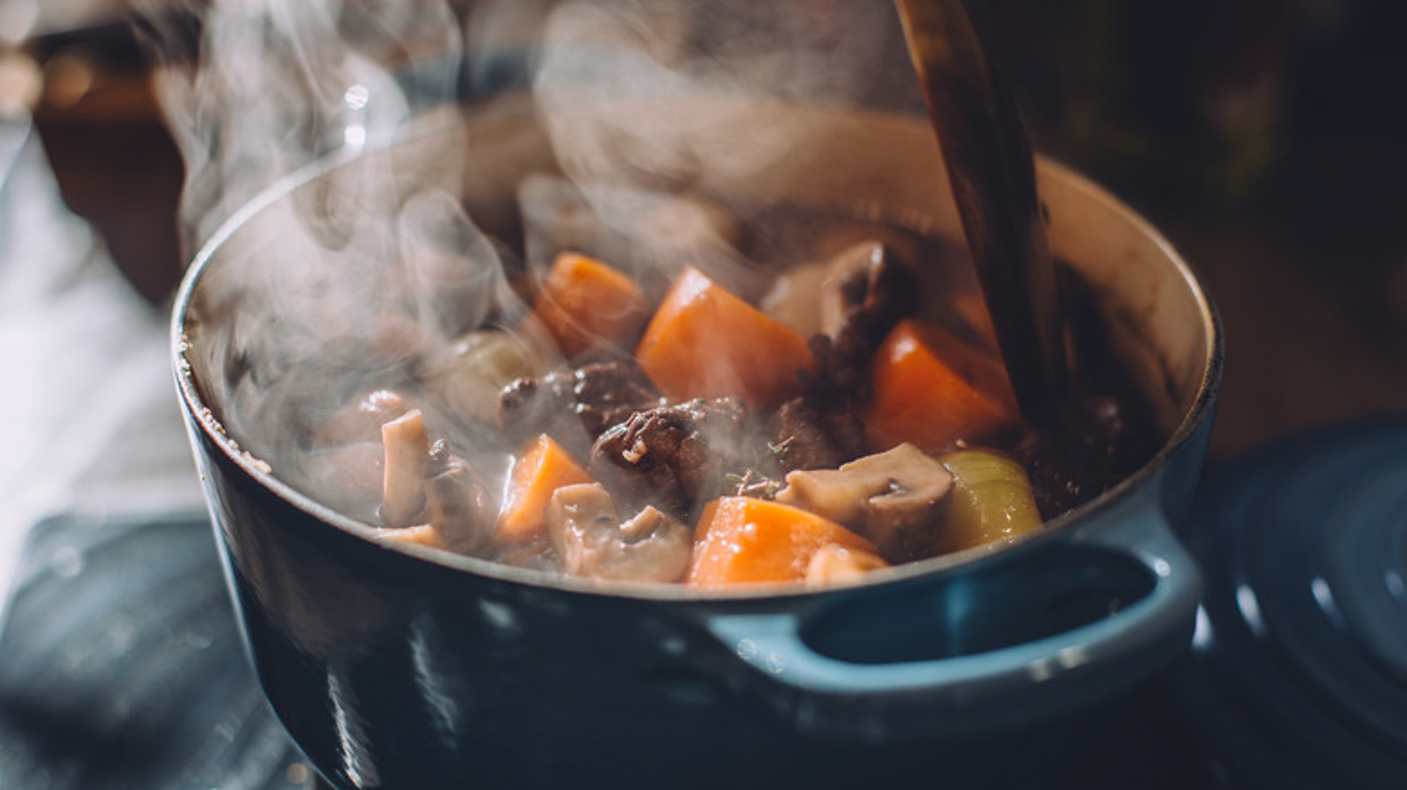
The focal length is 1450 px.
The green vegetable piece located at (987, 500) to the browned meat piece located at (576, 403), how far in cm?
11.2
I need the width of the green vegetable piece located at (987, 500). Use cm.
2.2
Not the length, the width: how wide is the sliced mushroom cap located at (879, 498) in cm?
2.5
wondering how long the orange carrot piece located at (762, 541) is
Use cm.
3.9
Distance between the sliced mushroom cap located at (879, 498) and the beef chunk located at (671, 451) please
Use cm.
5.8
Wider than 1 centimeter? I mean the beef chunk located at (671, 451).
Yes.
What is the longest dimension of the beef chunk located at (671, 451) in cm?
3.9
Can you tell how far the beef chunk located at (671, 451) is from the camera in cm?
36.0
